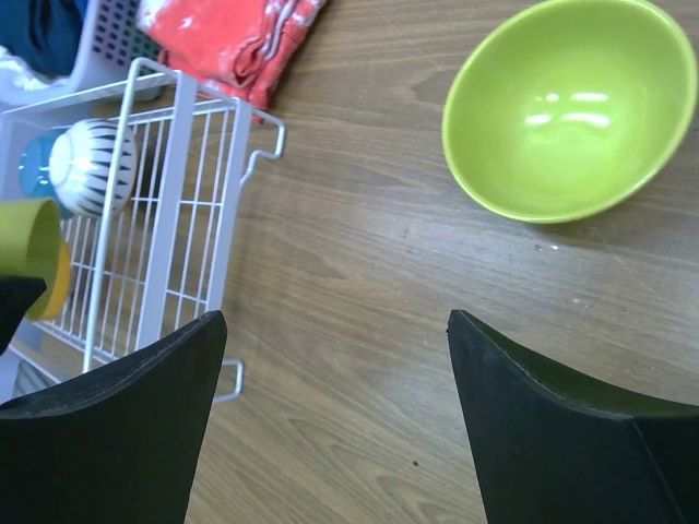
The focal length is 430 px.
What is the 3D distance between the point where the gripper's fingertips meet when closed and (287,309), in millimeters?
227

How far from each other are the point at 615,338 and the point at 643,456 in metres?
0.21

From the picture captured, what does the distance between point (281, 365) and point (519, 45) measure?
0.29 metres

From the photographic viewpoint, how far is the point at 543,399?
0.07m

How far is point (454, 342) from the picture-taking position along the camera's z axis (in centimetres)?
13.8

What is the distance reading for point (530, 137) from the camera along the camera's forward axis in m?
0.23

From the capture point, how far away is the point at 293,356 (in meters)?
0.36

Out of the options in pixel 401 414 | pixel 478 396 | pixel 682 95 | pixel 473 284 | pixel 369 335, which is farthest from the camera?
pixel 369 335

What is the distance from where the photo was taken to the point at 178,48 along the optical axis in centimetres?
41.9

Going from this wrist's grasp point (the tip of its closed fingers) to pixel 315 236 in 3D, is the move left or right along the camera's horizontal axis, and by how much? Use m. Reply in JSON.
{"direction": "left", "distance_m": 0.025}

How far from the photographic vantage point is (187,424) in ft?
0.37

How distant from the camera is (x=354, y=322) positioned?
1.081 feet

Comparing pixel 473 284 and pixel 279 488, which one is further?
pixel 279 488

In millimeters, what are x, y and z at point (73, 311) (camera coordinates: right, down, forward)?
(-359, 61, 547)

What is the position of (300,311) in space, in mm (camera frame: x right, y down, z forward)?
(-43, 40, 361)

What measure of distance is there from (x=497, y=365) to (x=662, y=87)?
0.546 ft

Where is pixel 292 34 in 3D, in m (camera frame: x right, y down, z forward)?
(-0.051, -0.194, 0.360)

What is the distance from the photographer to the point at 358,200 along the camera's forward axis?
33.6 centimetres

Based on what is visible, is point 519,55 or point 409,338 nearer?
point 519,55

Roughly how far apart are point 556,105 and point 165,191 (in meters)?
0.25

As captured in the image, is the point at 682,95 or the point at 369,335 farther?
the point at 369,335

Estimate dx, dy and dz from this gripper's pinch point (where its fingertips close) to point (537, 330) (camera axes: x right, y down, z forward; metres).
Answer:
(0.116, 0.019, 0.104)

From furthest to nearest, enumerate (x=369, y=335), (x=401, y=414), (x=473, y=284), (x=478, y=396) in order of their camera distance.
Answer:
1. (x=369, y=335)
2. (x=401, y=414)
3. (x=473, y=284)
4. (x=478, y=396)

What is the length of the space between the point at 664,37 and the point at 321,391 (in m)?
0.30

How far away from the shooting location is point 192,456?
0.12 metres

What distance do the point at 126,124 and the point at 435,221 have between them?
0.21 meters

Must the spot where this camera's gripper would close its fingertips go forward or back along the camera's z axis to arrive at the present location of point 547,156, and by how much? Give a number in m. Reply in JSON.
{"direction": "forward", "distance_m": 0.078}
